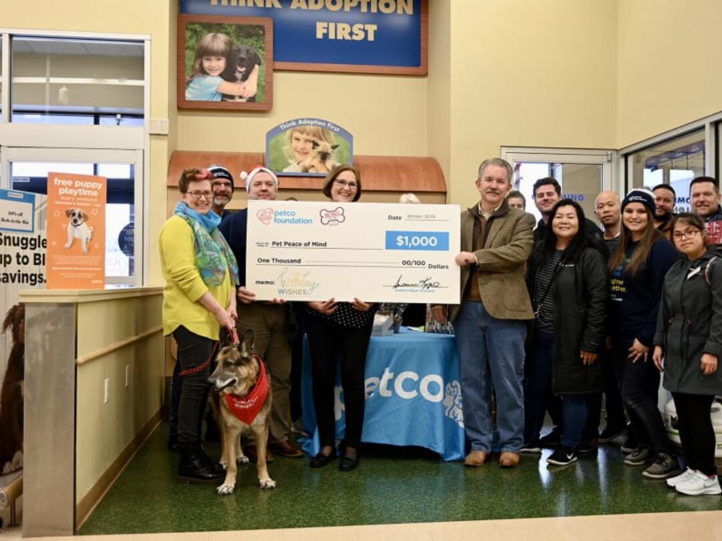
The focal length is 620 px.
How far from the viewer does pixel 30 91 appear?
5682 millimetres

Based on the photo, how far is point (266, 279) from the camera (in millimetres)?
3651

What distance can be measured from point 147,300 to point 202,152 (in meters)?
2.19

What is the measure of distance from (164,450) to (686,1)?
5448mm

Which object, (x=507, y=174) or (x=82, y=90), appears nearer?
(x=507, y=174)

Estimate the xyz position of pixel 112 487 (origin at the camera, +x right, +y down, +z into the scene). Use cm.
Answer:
(-135, 118, 339)

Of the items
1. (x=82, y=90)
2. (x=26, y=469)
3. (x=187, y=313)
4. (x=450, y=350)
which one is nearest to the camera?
(x=26, y=469)

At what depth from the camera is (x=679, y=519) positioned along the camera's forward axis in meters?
2.93

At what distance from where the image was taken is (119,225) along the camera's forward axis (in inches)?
228

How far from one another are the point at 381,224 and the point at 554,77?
351 cm

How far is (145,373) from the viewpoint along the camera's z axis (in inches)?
178

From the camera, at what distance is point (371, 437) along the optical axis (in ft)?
12.9

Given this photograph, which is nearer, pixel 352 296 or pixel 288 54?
pixel 352 296

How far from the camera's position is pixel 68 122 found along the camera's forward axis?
5.62 m

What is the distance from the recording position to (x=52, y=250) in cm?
299

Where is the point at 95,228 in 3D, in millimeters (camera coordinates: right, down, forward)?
(-1331, -212, 3139)

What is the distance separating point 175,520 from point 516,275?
2274 mm

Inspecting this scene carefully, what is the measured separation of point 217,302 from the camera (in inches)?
130

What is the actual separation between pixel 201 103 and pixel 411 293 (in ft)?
12.5

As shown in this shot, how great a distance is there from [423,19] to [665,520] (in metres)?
5.62

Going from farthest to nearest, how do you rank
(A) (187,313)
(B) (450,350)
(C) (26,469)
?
(B) (450,350)
(A) (187,313)
(C) (26,469)

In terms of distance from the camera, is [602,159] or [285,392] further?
[602,159]

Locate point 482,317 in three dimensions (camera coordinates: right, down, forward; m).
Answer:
(0.74, 0.28, 3.76)
